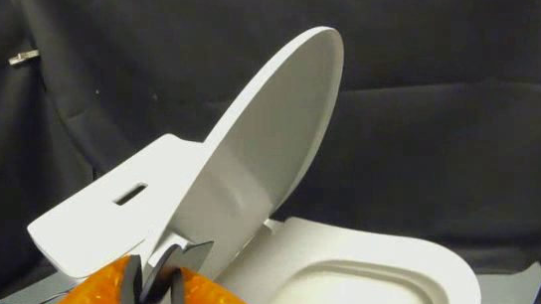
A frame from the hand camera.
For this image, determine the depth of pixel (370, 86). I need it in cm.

63.9 cm

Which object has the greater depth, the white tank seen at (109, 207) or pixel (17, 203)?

pixel (17, 203)

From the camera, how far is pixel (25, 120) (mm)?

949 mm

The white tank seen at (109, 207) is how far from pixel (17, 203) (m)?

0.836 m

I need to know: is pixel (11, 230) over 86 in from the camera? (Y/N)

N

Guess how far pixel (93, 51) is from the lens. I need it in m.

0.918 m

